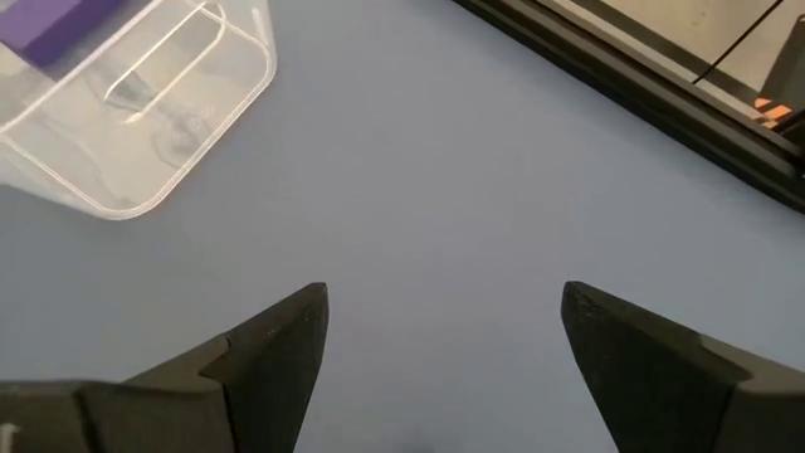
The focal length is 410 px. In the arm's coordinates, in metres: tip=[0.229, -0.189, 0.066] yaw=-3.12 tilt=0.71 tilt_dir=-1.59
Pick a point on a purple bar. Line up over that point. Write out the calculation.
Purple bar: at (43, 24)
Where the gripper would land: (421, 328)
Error right in the image ~ -0.184 m
Error up in the image ~ 0.138 m
Image right, in the arm's axes = (cos(yaw), sin(yaw)) = (cos(-3.12), sin(-3.12)) = (-1.000, -0.022)
Image up, in the arm's axes = (-sin(yaw), cos(yaw)) = (0.022, -1.000)
Move = error right * image right + error up * image up = -0.184 * (-1.000, -0.022) + 0.138 * (0.022, -1.000) = (0.187, -0.134) m
New position = tip + move = (0.229, -0.189) + (0.187, -0.134) = (0.416, -0.323) m
Length of the move = sqrt(0.187**2 + (-0.134)**2) = 0.230 m
Lined up already (within 0.02 m)? 0.230 >= 0.02, so no
